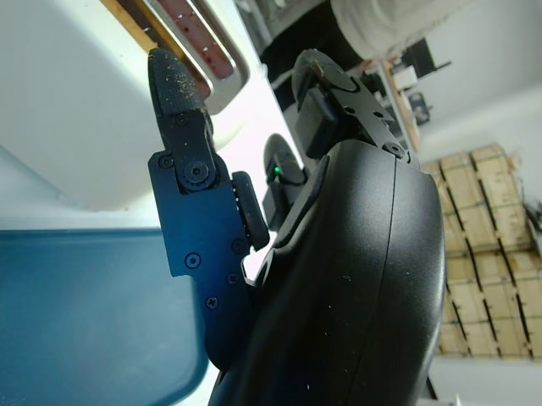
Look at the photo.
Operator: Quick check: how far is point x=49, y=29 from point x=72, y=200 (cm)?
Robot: about 15.0 centimeters
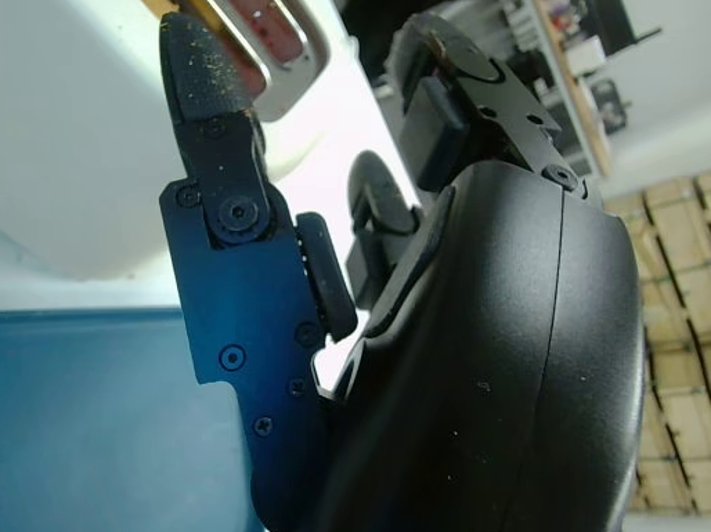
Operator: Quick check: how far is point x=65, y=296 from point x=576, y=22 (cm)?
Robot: about 393.6 centimeters
